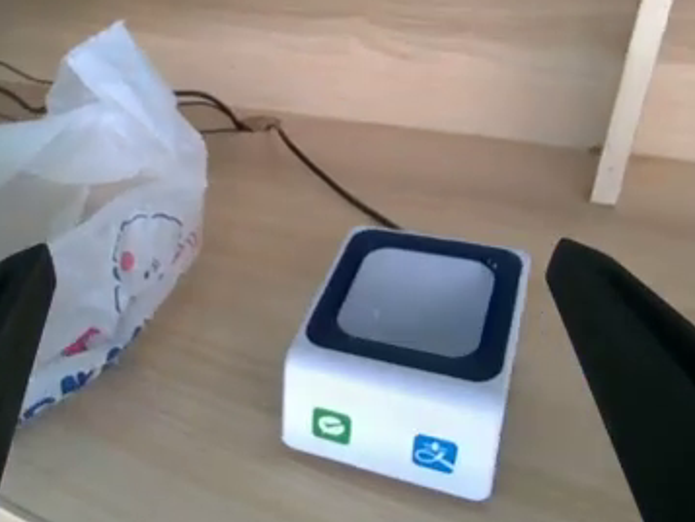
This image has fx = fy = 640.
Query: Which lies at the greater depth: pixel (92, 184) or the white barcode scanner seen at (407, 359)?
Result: pixel (92, 184)
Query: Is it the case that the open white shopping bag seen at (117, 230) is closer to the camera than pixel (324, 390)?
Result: No.
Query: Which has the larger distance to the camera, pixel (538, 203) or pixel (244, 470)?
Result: pixel (538, 203)
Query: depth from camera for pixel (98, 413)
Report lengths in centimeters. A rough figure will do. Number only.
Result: 31
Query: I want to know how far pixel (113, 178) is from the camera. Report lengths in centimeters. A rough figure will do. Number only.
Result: 48
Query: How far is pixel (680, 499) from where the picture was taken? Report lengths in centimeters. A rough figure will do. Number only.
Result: 9
